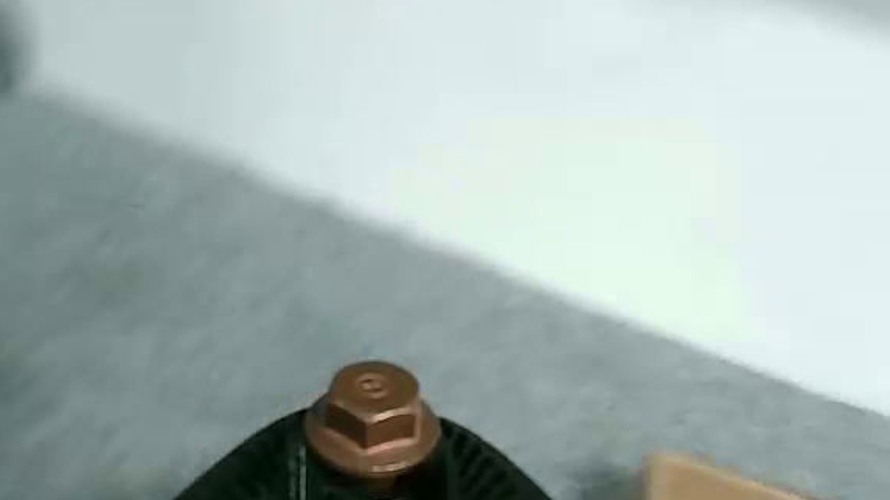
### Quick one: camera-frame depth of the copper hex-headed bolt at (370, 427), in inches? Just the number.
4.3

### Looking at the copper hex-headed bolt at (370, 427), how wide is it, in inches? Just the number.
0.8

